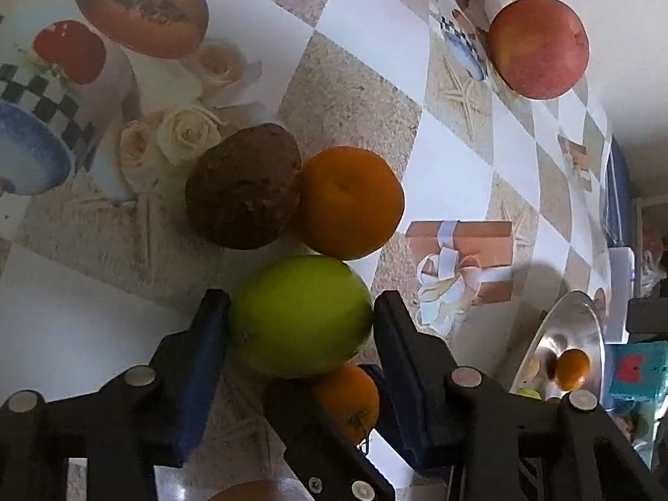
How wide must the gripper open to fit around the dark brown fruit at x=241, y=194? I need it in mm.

32

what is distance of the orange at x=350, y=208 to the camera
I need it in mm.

126

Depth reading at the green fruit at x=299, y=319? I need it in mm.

103

